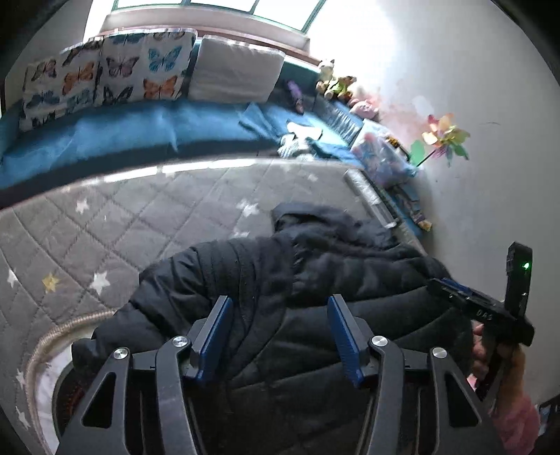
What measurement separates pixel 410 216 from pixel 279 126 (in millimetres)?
1138

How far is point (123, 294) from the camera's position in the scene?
0.696 ft

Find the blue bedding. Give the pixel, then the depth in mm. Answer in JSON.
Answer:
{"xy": [116, 133], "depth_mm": 861}

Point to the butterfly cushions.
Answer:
(104, 73)

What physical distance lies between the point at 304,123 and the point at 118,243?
175.3 centimetres

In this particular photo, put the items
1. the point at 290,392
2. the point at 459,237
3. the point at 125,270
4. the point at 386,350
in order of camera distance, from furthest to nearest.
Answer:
the point at 459,237
the point at 125,270
the point at 290,392
the point at 386,350

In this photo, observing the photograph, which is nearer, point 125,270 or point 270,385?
point 270,385

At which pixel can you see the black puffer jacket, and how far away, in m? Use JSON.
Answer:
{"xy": [308, 286], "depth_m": 0.224}

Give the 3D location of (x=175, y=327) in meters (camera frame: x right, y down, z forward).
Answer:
(-0.090, 0.076, 0.160)

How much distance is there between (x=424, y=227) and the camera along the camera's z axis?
4.206 ft

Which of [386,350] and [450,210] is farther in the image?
[450,210]

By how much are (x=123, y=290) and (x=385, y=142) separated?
1.555 meters

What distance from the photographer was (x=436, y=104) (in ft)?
3.363

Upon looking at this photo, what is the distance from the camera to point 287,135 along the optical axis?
134.5 centimetres

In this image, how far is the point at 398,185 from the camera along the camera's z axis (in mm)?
1398

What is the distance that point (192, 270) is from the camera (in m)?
0.197

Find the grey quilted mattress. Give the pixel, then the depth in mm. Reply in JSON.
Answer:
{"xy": [116, 224], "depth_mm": 252}

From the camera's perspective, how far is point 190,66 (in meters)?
1.123

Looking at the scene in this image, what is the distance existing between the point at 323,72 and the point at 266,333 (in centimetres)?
242.0

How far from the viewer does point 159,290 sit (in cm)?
17.4

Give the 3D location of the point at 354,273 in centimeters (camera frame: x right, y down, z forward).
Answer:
(9.0, 4.1, 24.8)
